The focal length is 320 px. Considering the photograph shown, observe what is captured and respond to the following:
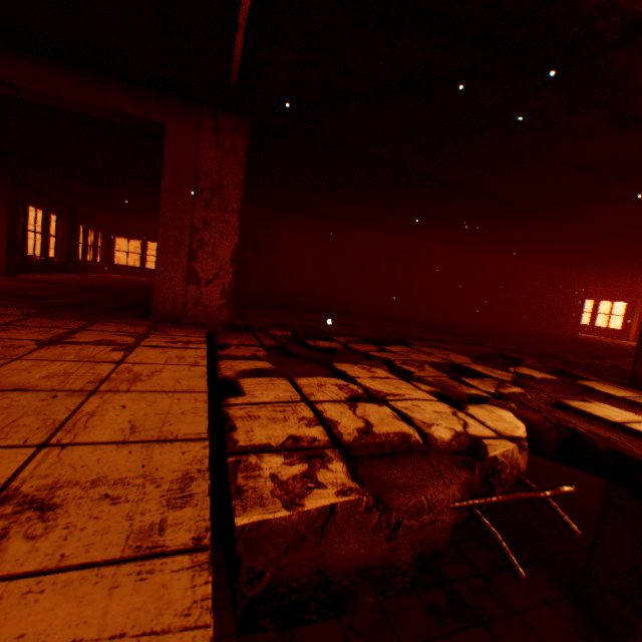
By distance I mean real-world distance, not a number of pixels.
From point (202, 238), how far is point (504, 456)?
12.6 ft

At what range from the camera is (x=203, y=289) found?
416 centimetres

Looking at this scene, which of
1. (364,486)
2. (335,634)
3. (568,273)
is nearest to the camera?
(364,486)

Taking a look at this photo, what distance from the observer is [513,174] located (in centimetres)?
473

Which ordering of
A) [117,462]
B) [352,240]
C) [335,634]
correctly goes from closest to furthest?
[117,462] < [335,634] < [352,240]

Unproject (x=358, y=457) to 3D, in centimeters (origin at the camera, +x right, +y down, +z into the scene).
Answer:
(19, 69, 161)

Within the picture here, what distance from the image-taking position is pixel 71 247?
38.7 feet

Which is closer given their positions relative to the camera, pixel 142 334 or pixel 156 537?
pixel 156 537

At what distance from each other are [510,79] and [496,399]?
280 centimetres

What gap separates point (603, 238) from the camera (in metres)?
7.48

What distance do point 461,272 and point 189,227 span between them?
10.3m

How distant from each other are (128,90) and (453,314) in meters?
11.1

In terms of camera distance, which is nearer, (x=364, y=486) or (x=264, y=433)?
(x=364, y=486)

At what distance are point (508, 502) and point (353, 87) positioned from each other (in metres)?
7.43

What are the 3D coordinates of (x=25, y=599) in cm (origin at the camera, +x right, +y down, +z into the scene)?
(-57, 54, 62)

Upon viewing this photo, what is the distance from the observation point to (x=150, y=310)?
4.87 m

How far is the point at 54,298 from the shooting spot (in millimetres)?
4820

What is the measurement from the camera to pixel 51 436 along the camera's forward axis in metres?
1.18

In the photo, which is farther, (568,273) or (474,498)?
(568,273)

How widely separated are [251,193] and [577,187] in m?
6.22

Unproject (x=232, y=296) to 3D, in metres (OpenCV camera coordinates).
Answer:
(-1.19, -0.33, 4.29)

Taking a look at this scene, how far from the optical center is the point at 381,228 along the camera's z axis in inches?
376

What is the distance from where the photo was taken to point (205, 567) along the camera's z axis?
29.0 inches
